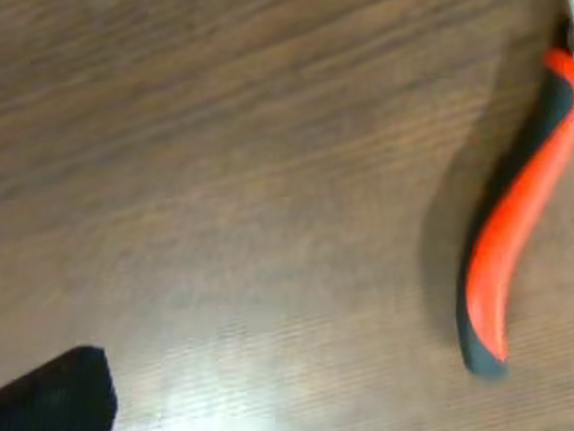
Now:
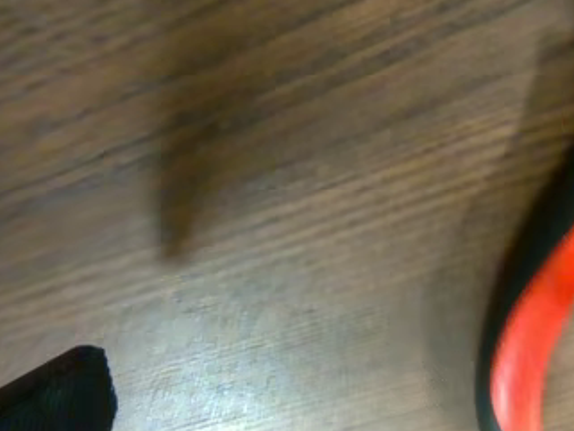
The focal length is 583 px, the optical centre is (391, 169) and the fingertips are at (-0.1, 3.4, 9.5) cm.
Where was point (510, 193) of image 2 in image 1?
[483, 148]
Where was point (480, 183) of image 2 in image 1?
[462, 139]
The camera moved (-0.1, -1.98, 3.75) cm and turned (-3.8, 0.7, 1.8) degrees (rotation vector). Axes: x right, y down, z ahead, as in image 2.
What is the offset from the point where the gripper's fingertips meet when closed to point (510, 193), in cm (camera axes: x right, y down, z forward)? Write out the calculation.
Match in image 1: (483, 148)
Lens distortion: small
Without the rotation = (483, 148) rotated by (3.8, -0.7, -1.8) degrees = (475, 106)
Parallax in y = 106 − 193 = -87 px
Pixels from centre = 106 − 169 = -63 px
Depth = (focal length × move down − pixels from centre × move ahead) / parallax = (583 × (-1.98) − (-63) × 3.75) / (-87) = (-1154.34 − (-236.25)) / (-87) = -918.09 / (-87) = 10.6 cm
Right of the camera = (x − centre x) × depth / focal length = (510 − 391) × 10.6 / 583 = 2.2 cm
Down from the camera = (y − centre y) × depth / focal length = (193 − 169) × 10.6 / 583 = 0.4 cm
From the fingertips = (right, down, depth) − fingertips = (2.2, 0.4, 10.6) − (-0.1, 3.4, 9.5) = (2.3, -3.0, 1.1) cm
Would the fingertips close on that exact spot? no
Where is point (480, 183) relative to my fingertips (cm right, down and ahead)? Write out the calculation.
Match in image 1: (462, 139)
Lens distortion: small
Without the rotation = (462, 139) rotated by (3.8, -0.7, -1.8) degrees = (454, 98)
Parallax in y = 98 − 183 = -85 px
Pixels from centre = 98 − 169 = -71 px
Depth = (focal length × move down − pixels from centre × move ahead) / parallax = (583 × (-1.98) − (-71) × 3.75) / (-85) = (-1154.34 − (-266.25)) / (-85) = -888.09 / (-85) = 10.4 cm
Right of the camera = (x − centre x) × depth / focal length = (480 − 391) × 10.4 / 583 = 1.6 cm
Down from the camera = (y − centre y) × depth / focal length = (183 − 169) × 10.4 / 583 = 0.2 cm
From the fingertips = (right, down, depth) − fingertips = (1.6, 0.2, 10.4) − (-0.1, 3.4, 9.5) = (1.7, -3.2, 0.9) cm
Would the fingertips close on that exact spot? no
